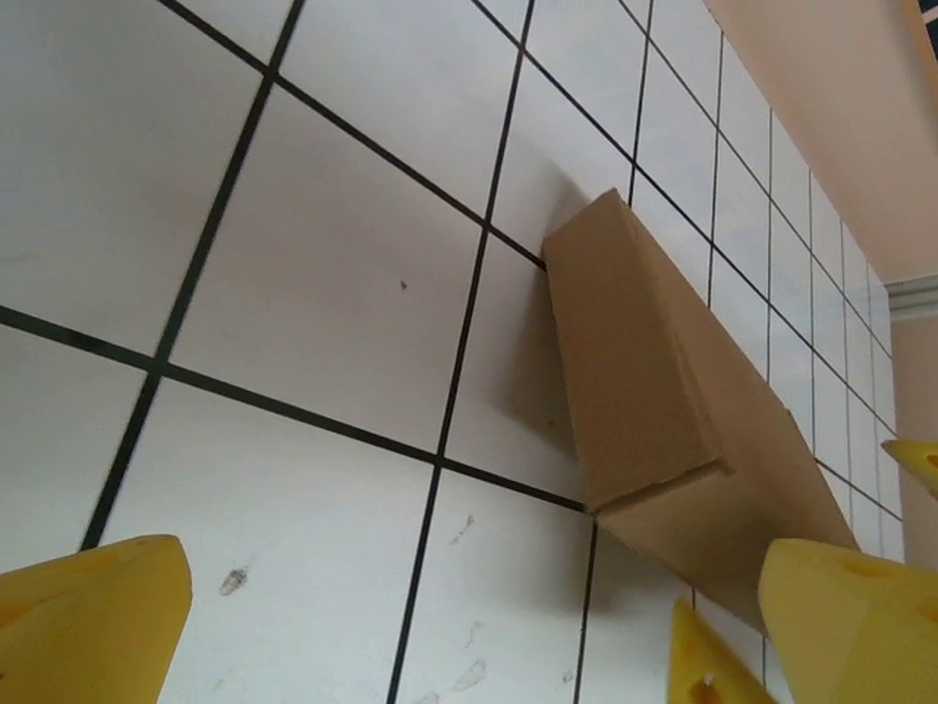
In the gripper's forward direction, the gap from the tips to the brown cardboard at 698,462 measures 6.2 centimetres.
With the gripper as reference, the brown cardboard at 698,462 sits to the right.
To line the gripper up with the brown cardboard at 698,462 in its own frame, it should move 6.3 centimetres to the right and 2.6 centimetres down.
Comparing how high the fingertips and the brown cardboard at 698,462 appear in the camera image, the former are lower.
